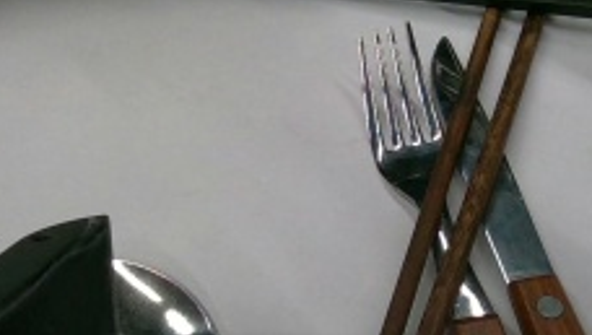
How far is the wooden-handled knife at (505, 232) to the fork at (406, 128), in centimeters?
Around 5.2 cm, point to point.
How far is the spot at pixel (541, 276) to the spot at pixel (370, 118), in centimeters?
Around 8.0 cm, point to point.
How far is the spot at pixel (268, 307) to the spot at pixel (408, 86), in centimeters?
Around 9.5 cm, point to point.
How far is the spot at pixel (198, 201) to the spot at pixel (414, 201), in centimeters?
Around 6.9 cm, point to point.
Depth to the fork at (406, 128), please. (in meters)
Estimated at 0.188 m.
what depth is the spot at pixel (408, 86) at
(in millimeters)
Somewhere near 202 mm.
